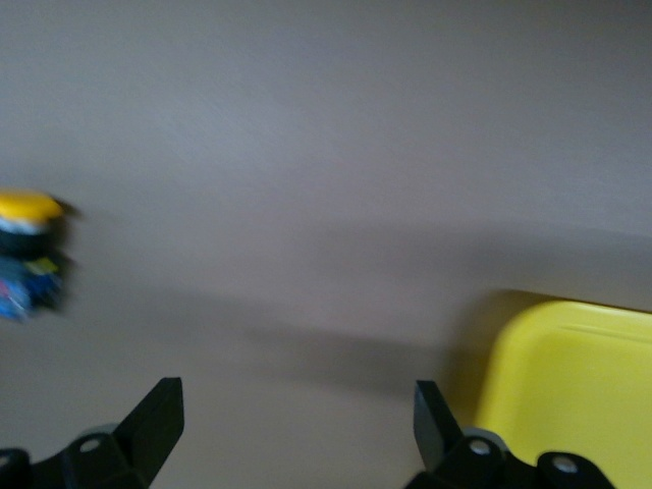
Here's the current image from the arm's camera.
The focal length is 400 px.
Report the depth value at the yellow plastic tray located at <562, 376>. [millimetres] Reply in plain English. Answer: It's 250 millimetres away.
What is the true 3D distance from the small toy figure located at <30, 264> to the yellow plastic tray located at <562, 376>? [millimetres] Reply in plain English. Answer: They're about 349 millimetres apart.
